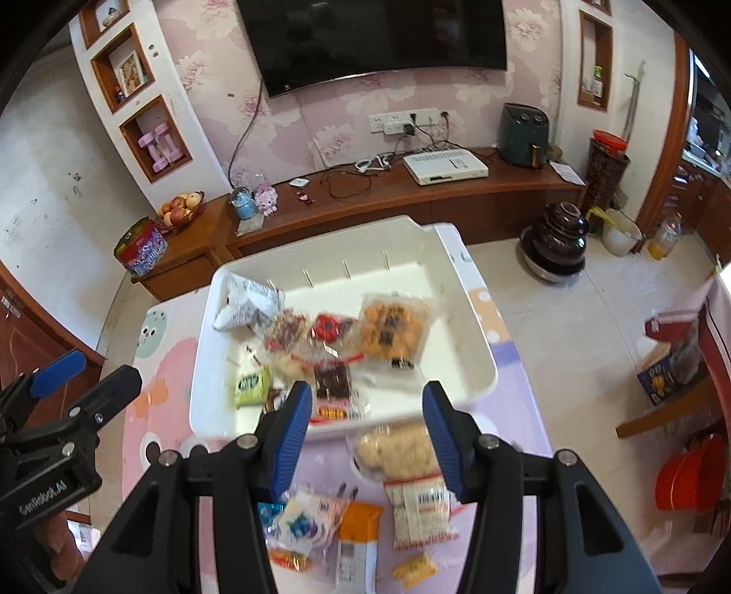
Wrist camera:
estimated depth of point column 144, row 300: 62.4 inches
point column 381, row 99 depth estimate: 38.2 inches
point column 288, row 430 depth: 3.2 inches
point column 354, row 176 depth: 45.5 inches
